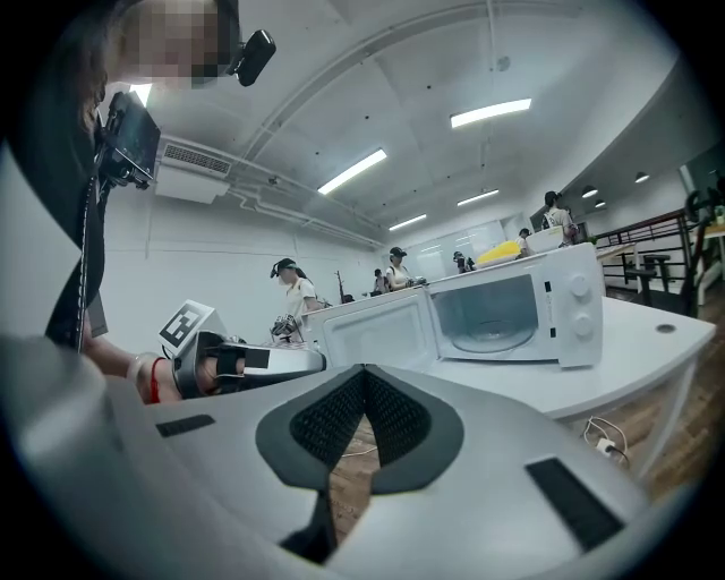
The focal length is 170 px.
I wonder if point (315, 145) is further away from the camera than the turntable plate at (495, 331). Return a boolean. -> True
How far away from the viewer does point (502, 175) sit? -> The camera is 11.7 ft from point (502, 175).
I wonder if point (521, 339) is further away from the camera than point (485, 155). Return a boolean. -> False
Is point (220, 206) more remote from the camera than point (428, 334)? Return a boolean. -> True
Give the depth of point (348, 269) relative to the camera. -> Estimated at 15.7 ft.
